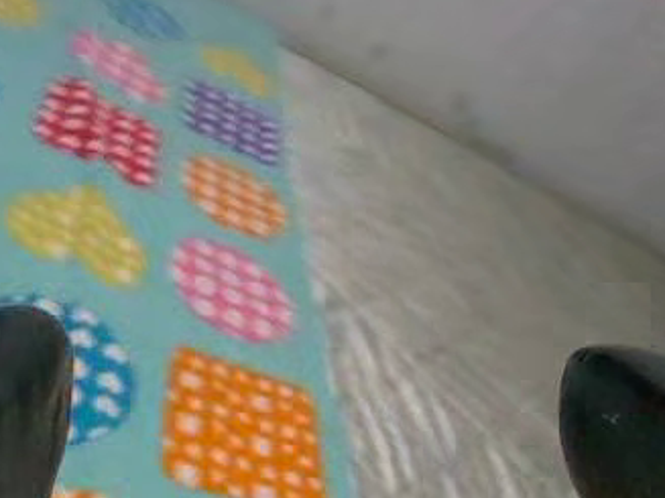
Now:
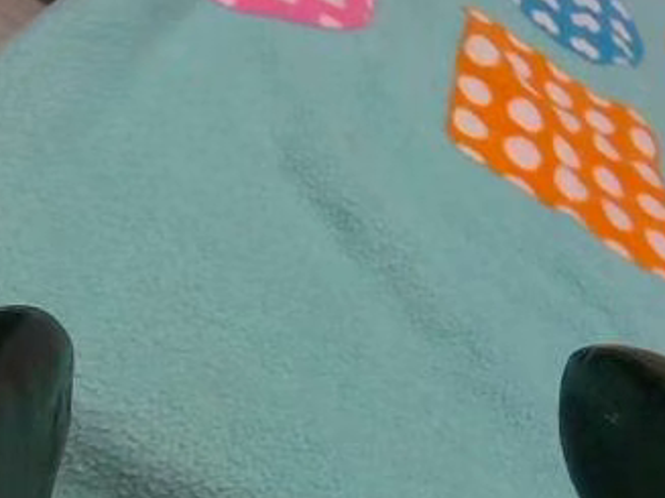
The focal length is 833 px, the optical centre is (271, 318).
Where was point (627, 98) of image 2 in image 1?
[96, 480]
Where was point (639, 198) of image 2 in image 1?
out of view
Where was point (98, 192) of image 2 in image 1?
out of view
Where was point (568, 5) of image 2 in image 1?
hidden
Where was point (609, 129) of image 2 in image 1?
out of view
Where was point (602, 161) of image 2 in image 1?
out of view
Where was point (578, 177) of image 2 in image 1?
out of view
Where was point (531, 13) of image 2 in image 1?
out of view
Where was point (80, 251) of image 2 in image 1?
out of view
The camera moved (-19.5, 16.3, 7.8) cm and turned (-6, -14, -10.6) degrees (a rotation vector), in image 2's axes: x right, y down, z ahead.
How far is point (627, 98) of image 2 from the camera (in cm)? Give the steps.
Match in image 1: (96, 480)
Lens distortion: small
Without the rotation = (96, 480) rotated by (6, 14, 10.6) degrees = (284, 373)
Disparity in x = 284 − 627 = -343 px
Pixels from centre = 284 − 271 = 13 px
Depth = (focal length × move right − pixels from centre × move ahead) / disparity = (833 × (-19.5) − 13 × 7.8) / (-343) = (-16243.5 − 101.4) / (-343) = -16344.9 / (-343) = 47.7 cm
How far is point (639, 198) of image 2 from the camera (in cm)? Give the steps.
Match in image 1: out of view, so can't triangulate
Depth ≈ 41.4 cm
